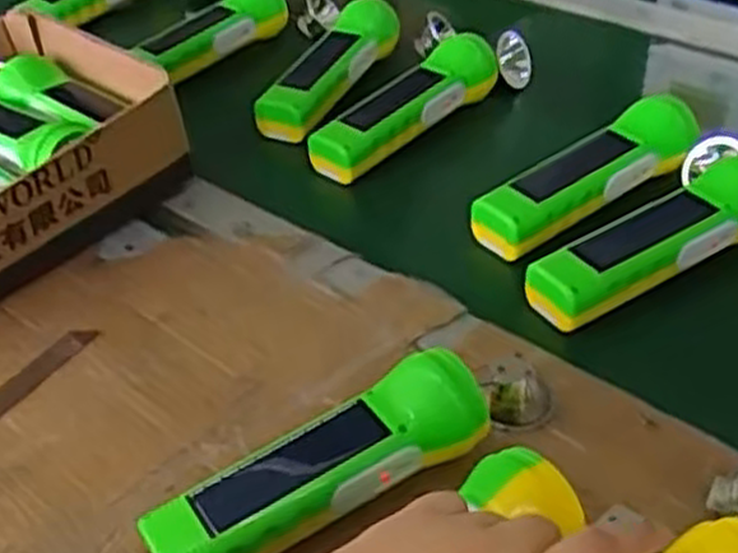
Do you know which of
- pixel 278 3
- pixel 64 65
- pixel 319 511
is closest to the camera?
pixel 319 511

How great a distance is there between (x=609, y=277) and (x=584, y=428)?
0.10 metres

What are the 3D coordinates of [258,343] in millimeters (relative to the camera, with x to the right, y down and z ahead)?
(-64, 38, 524)

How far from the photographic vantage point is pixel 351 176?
2.173 feet

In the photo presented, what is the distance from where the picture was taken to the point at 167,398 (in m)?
0.49

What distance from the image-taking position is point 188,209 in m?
0.64

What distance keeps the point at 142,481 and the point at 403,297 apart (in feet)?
0.61

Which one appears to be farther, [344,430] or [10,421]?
[10,421]

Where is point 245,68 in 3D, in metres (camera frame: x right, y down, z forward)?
(-0.110, -0.184, 0.833)

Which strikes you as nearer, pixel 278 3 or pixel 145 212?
pixel 145 212

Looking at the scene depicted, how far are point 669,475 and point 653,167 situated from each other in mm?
252

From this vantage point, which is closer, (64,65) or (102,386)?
(102,386)

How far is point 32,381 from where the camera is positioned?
1.664 ft

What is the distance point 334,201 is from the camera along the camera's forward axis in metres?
0.69

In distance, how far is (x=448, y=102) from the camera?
704 millimetres

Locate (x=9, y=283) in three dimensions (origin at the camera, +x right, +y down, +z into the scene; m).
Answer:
(-0.222, 0.004, 0.564)

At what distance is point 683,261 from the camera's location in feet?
1.80

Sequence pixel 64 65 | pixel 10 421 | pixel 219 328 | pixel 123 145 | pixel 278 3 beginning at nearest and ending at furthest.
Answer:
1. pixel 10 421
2. pixel 219 328
3. pixel 123 145
4. pixel 64 65
5. pixel 278 3

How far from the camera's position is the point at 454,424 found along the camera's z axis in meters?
0.42

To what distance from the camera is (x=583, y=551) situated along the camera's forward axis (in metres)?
0.32

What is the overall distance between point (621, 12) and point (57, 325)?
595mm

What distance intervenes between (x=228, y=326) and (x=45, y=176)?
14.2 centimetres

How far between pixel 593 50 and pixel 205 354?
58.8 cm
